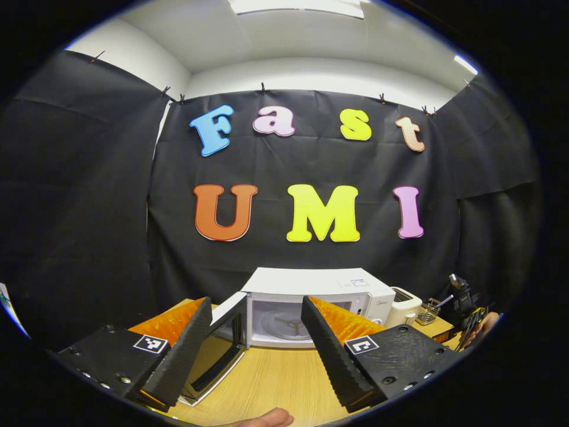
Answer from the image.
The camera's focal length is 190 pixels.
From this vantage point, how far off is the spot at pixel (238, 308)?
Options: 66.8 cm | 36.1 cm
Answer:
36.1 cm
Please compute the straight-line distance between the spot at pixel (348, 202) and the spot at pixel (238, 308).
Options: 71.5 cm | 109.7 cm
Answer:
71.5 cm
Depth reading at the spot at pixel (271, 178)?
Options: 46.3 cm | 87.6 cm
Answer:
87.6 cm
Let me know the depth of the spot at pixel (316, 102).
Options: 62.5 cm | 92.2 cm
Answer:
92.2 cm
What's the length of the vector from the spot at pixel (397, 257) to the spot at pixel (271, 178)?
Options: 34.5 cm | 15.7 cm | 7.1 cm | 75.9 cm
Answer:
75.9 cm
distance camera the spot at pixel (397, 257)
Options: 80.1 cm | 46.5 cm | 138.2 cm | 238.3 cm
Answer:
80.1 cm
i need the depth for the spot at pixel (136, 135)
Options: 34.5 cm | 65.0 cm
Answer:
65.0 cm
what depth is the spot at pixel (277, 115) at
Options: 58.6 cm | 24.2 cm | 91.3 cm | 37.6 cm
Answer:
91.3 cm
